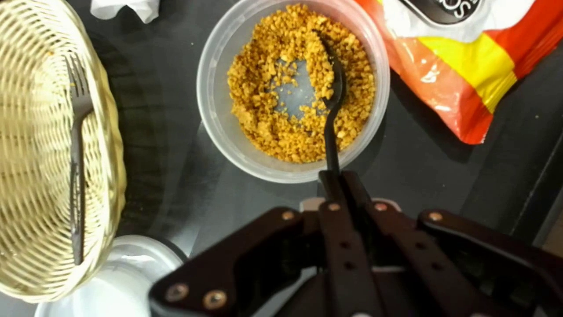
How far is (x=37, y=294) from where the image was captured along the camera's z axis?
0.768ft

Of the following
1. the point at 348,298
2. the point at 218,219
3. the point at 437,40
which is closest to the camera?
the point at 348,298

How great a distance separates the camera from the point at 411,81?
18.5 cm

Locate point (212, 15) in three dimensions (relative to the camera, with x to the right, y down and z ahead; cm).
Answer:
(-5.4, -11.1, 25.1)

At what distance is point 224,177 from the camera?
25.3 centimetres

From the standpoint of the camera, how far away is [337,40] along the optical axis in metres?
0.203

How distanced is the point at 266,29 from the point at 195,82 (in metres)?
0.078

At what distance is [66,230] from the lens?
0.282m

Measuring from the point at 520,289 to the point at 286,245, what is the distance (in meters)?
0.073

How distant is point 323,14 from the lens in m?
0.202

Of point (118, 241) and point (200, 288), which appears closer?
point (200, 288)

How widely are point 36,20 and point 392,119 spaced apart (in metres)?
0.289

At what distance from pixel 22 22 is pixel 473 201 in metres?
0.365

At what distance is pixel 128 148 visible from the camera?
275mm

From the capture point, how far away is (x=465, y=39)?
165mm

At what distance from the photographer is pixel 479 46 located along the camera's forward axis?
165mm

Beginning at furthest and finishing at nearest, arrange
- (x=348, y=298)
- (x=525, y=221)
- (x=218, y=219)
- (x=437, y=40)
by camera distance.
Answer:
(x=218, y=219), (x=525, y=221), (x=437, y=40), (x=348, y=298)

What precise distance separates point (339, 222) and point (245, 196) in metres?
0.144

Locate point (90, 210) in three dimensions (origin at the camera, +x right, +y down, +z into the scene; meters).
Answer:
(-0.160, 0.043, 0.269)

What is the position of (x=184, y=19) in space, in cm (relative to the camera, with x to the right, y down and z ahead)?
(-7.8, -11.1, 25.7)

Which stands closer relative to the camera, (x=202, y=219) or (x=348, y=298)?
(x=348, y=298)

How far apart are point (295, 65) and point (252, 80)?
0.101 ft
